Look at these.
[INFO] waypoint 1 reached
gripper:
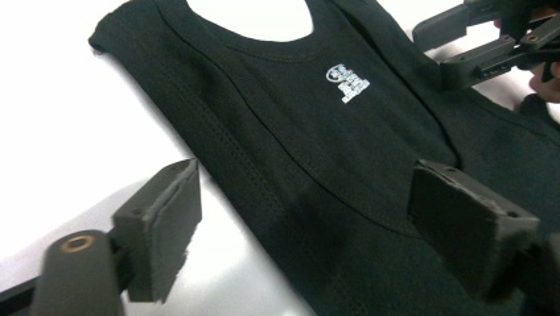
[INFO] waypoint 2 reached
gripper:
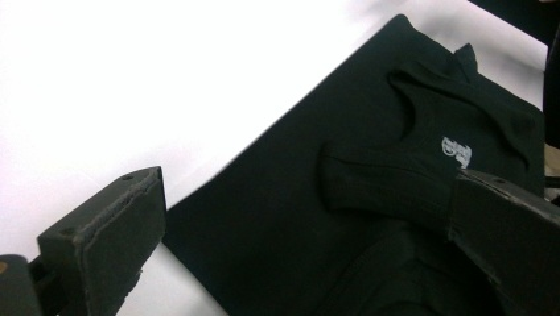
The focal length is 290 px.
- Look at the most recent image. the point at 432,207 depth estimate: 17 centimeters
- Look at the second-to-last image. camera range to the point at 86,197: 9 centimeters
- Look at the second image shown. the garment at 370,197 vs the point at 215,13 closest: the garment at 370,197
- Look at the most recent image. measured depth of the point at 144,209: 8 centimeters
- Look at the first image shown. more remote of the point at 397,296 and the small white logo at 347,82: the small white logo at 347,82
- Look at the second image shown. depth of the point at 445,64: 33 centimeters
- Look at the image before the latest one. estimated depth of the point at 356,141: 15 centimeters
